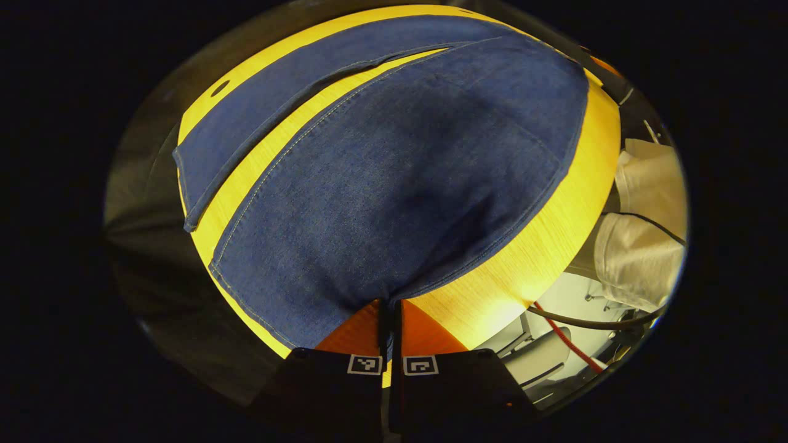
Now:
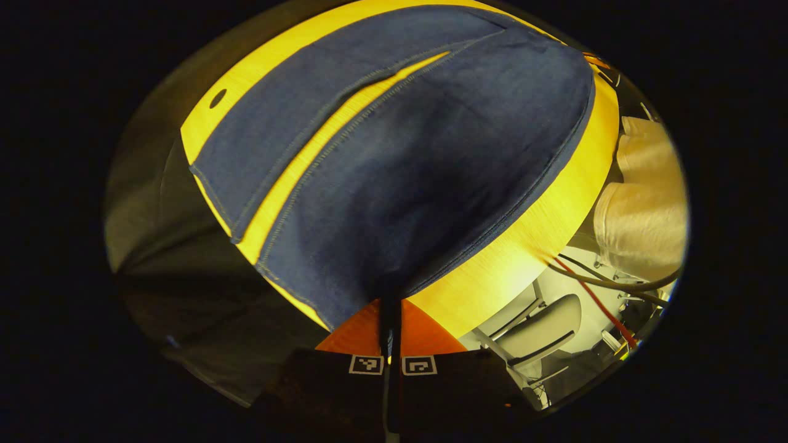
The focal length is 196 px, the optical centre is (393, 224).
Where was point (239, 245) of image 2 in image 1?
[192, 234]
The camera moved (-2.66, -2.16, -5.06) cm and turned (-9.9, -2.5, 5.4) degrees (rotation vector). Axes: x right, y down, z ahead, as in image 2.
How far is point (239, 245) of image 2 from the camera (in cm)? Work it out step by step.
Same point in image 1: (192, 234)
Lens distortion: too large to triangulate
Estimated depth ≈ 20.4 cm
